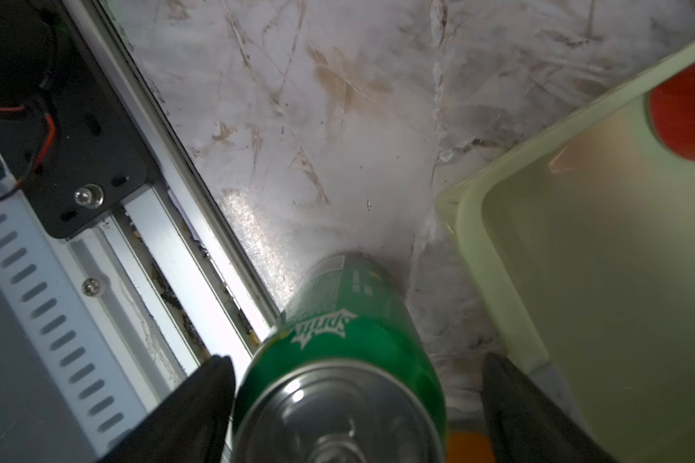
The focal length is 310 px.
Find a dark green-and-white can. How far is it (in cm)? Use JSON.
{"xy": [338, 403], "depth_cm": 8.0}
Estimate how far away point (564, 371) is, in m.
0.191
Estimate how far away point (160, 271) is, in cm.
19.9
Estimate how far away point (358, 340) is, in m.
0.086
